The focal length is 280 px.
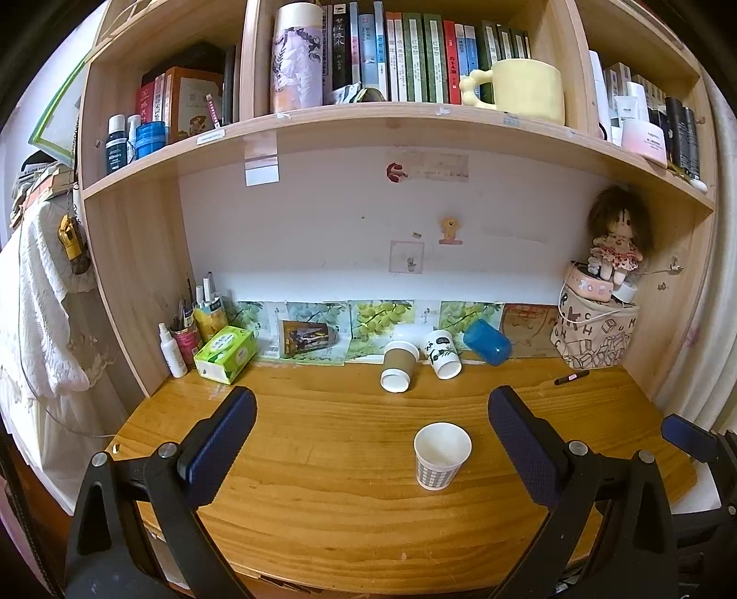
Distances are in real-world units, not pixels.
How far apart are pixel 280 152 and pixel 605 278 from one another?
0.744 meters

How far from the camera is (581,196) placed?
477mm

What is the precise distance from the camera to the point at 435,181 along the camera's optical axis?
51.4cm

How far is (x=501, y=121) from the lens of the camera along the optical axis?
8.35 inches

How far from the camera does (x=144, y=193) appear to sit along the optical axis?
42.7 centimetres

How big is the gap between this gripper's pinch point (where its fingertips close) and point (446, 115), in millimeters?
247

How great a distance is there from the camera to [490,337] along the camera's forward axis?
1.877ft

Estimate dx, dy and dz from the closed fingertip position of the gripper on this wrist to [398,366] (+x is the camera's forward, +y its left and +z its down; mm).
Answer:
(372, -53, 70)

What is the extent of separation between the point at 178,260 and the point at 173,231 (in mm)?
72

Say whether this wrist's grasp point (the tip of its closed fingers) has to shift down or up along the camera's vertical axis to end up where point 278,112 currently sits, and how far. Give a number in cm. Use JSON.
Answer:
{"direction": "up", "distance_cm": 25.3}

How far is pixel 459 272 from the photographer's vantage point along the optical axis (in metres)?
0.593

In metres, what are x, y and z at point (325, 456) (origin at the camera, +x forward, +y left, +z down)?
(0.387, 0.065, 0.225)

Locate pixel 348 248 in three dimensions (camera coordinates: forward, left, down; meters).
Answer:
(0.593, 0.042, -0.128)

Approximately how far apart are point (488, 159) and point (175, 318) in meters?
0.744

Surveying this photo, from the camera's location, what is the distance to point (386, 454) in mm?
391

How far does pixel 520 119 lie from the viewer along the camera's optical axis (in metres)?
0.207

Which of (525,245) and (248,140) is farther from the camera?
(525,245)

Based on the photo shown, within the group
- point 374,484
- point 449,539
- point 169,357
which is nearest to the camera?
point 449,539

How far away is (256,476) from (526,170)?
745 mm

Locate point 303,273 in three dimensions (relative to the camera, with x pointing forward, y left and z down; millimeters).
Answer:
(625, 147, -80)

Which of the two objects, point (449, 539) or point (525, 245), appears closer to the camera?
point (449, 539)

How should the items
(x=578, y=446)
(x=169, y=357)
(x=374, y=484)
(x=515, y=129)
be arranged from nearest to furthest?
(x=578, y=446) → (x=515, y=129) → (x=374, y=484) → (x=169, y=357)

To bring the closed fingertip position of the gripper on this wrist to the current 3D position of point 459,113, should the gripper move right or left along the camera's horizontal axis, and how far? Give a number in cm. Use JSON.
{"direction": "right", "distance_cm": 8.7}

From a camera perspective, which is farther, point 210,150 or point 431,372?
point 431,372

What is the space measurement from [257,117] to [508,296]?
0.607 metres

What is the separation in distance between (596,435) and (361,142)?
70.9 cm

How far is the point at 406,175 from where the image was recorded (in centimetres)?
51.4
